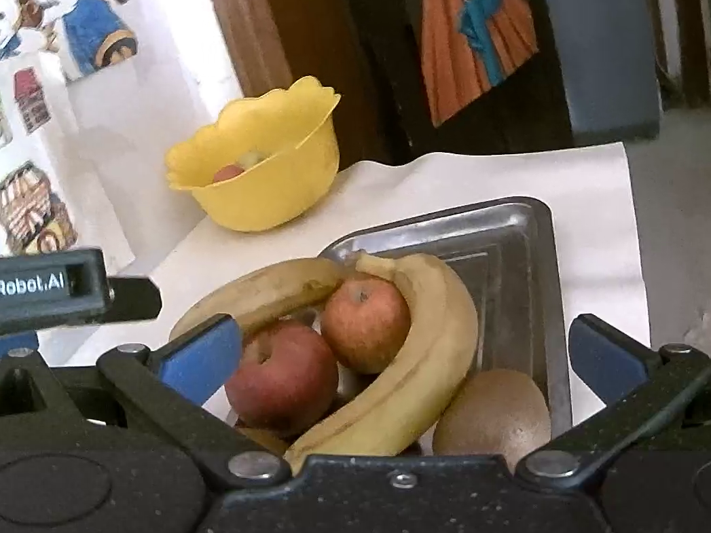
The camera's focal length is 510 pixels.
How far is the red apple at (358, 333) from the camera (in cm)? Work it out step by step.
True span ≈ 5.6 cm
Edges: (342, 363), (388, 282)
Span in pixels = √((388 − 342)² + (363 − 282)²) = 93 px
Distance from the camera = focal length × true span ÷ span in pixels = 510 × 5.6 ÷ 93 = 30.7 cm
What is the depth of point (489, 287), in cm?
35.0
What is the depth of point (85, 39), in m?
0.470
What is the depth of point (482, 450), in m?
0.194
